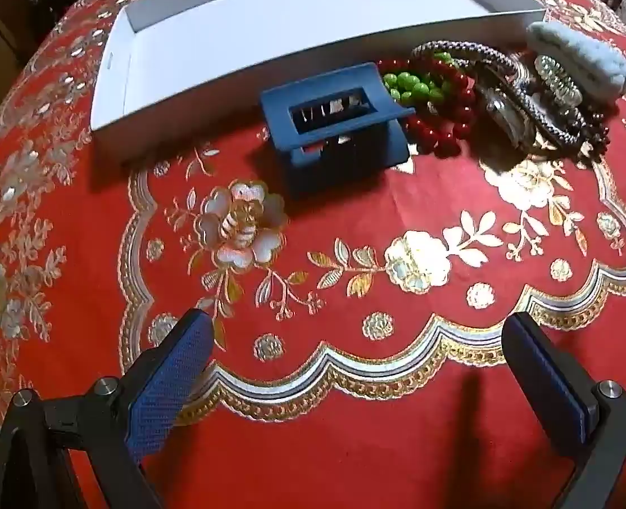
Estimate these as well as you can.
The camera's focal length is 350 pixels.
How far is the spot at 300,385 from me, looking through this camera? 12.8cm
How far is the spot at 107,298 from me, looking through this camera? 15.3cm
How far is the spot at 449,431 from me, looking through this camera? 11.3cm
How far is the spot at 96,342 from me, looking through this camera? 14.4cm
How far is the spot at 269,18 from me, looking through this camera? 24.0cm
How far is the spot at 372,437 from me, looking through this camera? 11.7cm
Tell me the distance from the viewpoint to the spot at 269,175. 17.0cm
